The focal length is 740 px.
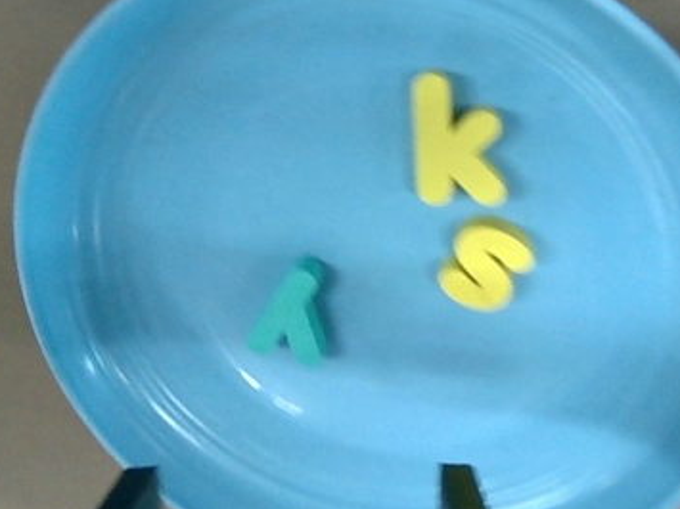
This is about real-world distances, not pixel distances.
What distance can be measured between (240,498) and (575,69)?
0.17 meters

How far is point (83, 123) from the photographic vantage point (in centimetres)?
19.3

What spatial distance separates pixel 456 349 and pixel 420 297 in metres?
0.02

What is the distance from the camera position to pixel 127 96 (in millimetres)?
190

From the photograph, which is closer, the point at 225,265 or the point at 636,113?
the point at 636,113

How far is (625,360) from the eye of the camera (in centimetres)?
20.0

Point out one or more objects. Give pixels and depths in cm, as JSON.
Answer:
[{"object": "blue plate", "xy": [207, 134], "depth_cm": 19.7}]

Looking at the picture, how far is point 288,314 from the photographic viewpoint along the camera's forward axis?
21.5 centimetres

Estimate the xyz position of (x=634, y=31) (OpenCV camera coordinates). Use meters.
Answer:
(0.060, -0.046, 0.149)

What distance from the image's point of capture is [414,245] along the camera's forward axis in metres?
0.20

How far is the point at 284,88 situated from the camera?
187 mm

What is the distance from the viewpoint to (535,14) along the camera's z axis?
0.16 metres

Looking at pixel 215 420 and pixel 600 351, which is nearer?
pixel 600 351

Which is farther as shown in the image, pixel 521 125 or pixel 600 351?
pixel 600 351

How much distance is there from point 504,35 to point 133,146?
0.331 feet

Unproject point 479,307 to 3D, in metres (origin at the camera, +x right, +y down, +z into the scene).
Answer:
(0.038, 0.014, 0.200)

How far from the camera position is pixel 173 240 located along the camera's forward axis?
21.5 cm

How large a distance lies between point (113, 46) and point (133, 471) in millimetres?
99
